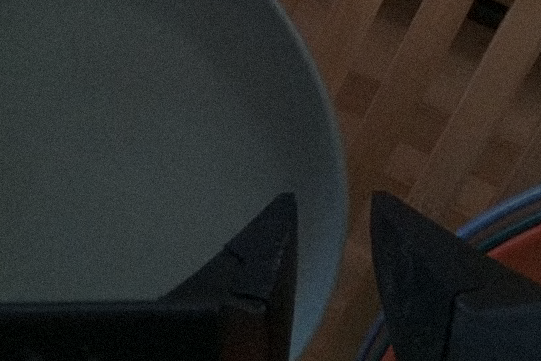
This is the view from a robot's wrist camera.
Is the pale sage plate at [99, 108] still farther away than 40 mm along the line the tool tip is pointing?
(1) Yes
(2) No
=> (1)
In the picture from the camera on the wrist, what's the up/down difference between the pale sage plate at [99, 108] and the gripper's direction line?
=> 8 mm up
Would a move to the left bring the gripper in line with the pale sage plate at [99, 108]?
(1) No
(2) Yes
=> (2)
